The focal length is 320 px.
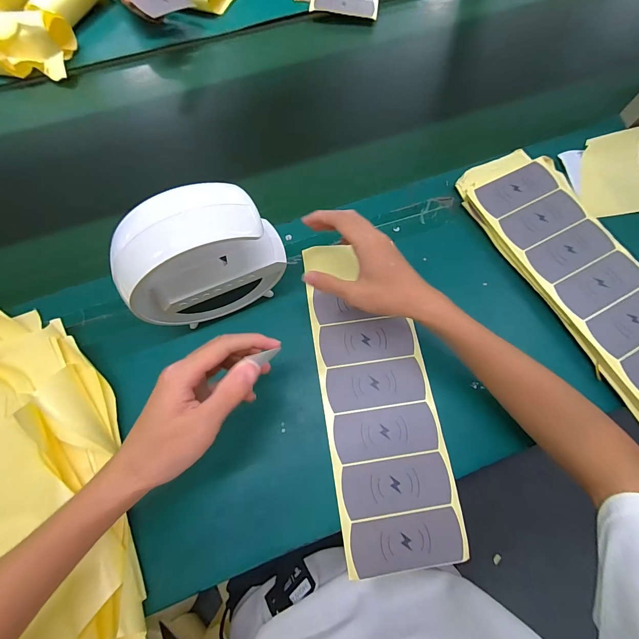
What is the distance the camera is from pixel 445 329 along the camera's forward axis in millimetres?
288

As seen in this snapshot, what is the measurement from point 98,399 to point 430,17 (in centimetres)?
81.1

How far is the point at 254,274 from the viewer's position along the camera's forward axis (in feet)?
1.039

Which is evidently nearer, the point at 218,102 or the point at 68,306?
the point at 68,306

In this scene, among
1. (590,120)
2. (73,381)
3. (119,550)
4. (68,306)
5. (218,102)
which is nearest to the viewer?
(119,550)

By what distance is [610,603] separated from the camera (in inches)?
8.80

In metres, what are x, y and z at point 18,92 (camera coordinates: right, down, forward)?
(-0.484, -0.365, 0.521)

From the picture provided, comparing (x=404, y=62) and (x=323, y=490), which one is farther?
(x=404, y=62)

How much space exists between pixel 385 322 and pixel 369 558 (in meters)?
0.238

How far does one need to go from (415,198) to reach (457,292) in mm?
141

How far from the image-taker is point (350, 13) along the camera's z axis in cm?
57.7

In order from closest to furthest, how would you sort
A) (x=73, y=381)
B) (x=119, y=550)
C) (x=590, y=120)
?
(x=119, y=550) → (x=73, y=381) → (x=590, y=120)

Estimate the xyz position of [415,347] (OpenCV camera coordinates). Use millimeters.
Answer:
(111, 32, 374)

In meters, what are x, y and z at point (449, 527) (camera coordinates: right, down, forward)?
(0.127, 0.202, 0.315)

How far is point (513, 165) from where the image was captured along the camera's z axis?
43.8 cm

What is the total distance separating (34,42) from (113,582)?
741 mm

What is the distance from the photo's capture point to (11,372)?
335 millimetres

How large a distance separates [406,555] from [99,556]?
28.0 centimetres

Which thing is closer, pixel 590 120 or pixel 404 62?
pixel 590 120

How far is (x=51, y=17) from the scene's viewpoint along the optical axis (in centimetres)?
49.0

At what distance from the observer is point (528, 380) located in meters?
0.282

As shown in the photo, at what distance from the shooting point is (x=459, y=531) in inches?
12.40

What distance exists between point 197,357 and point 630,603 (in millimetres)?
329
